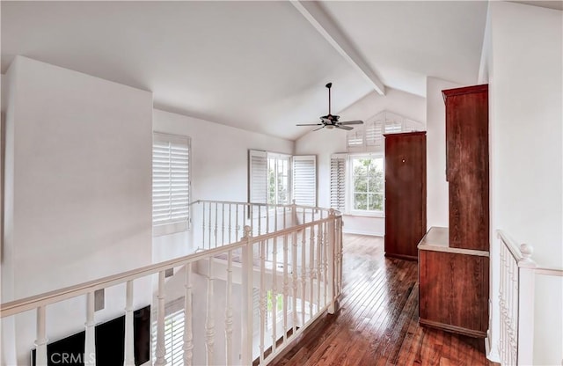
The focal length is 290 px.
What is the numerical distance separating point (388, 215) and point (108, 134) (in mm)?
4602

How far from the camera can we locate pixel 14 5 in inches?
90.3

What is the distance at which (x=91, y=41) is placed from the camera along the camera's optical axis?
2.86 m

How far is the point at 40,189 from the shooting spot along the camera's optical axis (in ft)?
9.48

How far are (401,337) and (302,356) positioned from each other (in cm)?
96

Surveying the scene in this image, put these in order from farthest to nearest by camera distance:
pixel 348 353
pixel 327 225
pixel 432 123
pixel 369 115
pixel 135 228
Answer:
pixel 369 115
pixel 432 123
pixel 135 228
pixel 327 225
pixel 348 353

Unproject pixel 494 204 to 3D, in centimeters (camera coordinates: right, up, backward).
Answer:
(161, -16, -219)

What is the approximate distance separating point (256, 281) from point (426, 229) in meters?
2.99

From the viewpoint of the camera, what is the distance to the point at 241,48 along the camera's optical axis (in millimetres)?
3725

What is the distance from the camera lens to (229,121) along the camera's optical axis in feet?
18.8

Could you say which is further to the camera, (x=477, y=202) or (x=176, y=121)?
(x=176, y=121)

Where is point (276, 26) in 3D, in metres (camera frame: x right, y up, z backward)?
(-0.06, 1.91, -3.55)

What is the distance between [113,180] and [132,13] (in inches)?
73.4

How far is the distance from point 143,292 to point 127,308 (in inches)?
113

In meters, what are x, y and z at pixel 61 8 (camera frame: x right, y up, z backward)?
(-1.84, 1.46, -2.43)

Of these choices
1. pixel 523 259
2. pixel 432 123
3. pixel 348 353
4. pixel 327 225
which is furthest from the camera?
pixel 432 123

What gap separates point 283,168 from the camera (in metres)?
7.87

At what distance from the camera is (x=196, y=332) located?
4.92 m

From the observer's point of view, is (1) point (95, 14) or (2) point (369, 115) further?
(2) point (369, 115)

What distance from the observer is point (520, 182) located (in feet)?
6.81

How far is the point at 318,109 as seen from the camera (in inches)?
264

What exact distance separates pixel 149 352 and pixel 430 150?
499cm

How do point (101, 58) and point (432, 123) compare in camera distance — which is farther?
point (432, 123)
